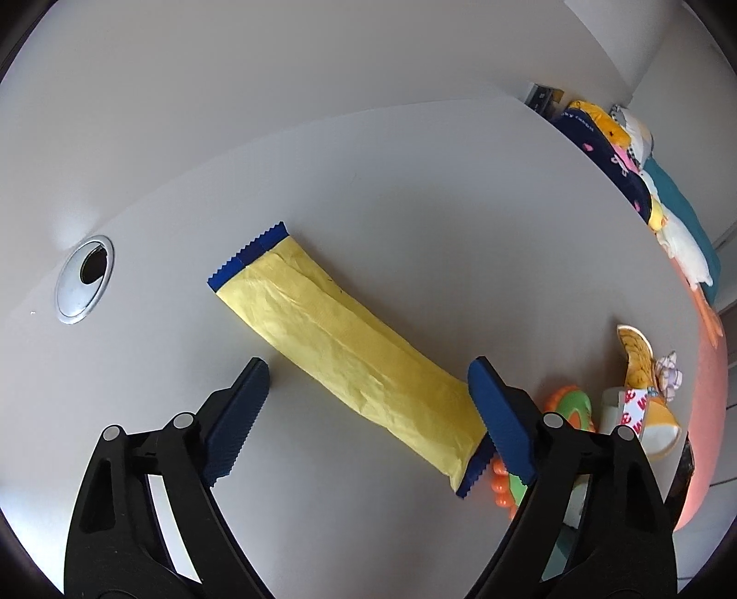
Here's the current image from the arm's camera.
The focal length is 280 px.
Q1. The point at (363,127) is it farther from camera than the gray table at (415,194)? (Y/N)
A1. Y

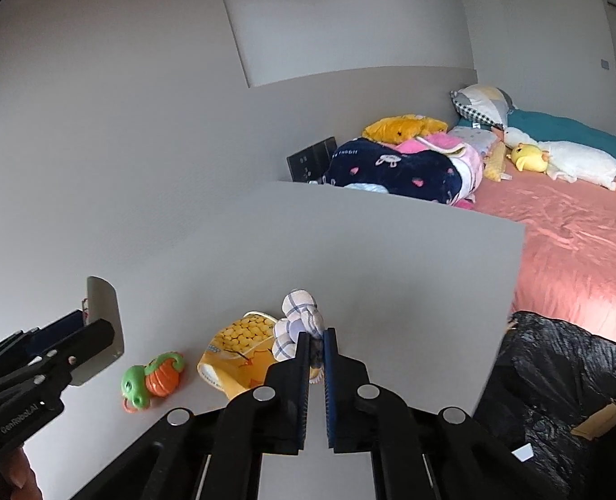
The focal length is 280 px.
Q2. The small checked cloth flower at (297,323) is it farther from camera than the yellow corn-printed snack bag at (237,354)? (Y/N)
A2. N

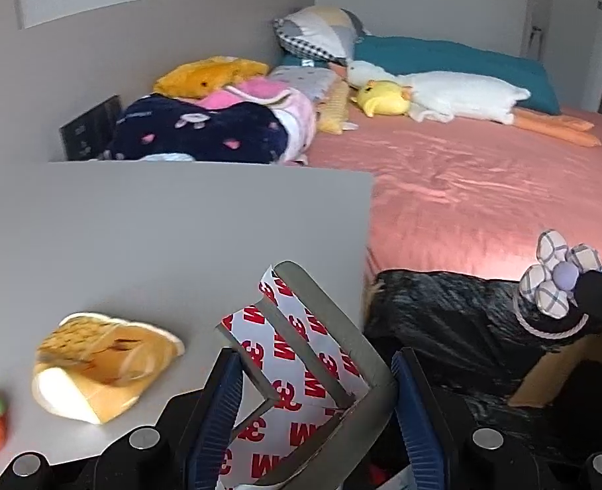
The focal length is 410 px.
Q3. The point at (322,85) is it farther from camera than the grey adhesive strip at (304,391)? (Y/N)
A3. Y

